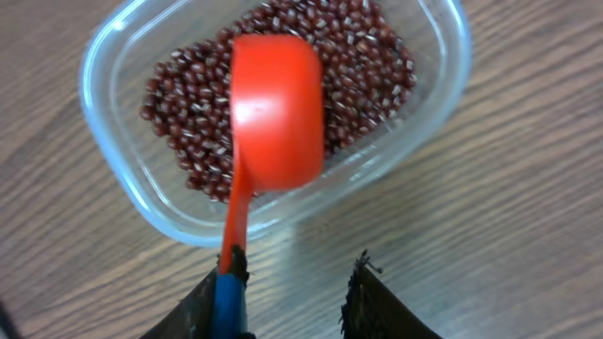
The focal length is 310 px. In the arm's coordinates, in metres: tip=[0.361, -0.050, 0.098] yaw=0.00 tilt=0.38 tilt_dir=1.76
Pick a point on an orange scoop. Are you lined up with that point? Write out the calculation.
Orange scoop: at (277, 79)
Where the gripper would land: (311, 213)
Gap right in the image: about -0.011 m
Gap up in the image: about 0.068 m
Image right, in the arm's axes = (cos(yaw), sin(yaw)) = (cos(0.00), sin(0.00)) = (1.000, 0.000)
Image up, in the arm's axes = (-sin(yaw), cos(yaw)) = (0.000, 1.000)
Move = gap right * image right + gap up * image up = -0.011 * (1.000, 0.000) + 0.068 * (0.000, 1.000) = (-0.011, 0.068) m
Target = tip + move = (0.361, -0.050) + (-0.011, 0.068) = (0.350, 0.018) m
Length of the move = sqrt((-0.011)^2 + 0.068^2) = 0.069 m
Lined up (within 0.02 m)? 0.069 >= 0.02, so no
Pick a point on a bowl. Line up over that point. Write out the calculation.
Bowl: at (128, 34)
Where the gripper would land: (311, 213)
Gap right in the image: about -0.080 m
Gap up in the image: about 0.092 m
Image right, in the arm's axes = (cos(yaw), sin(yaw)) = (cos(0.00), sin(0.00)) = (1.000, 0.000)
Image up, in the arm's axes = (-sin(yaw), cos(yaw)) = (0.000, 1.000)
Move = gap right * image right + gap up * image up = -0.080 * (1.000, 0.000) + 0.092 * (0.000, 1.000) = (-0.080, 0.092) m
Target = tip + move = (0.361, -0.050) + (-0.080, 0.092) = (0.281, 0.042) m
Length of the move = sqrt((-0.080)^2 + 0.092^2) = 0.122 m
Lined up before the move (within 0.02 m)? 0.122 >= 0.02, so no
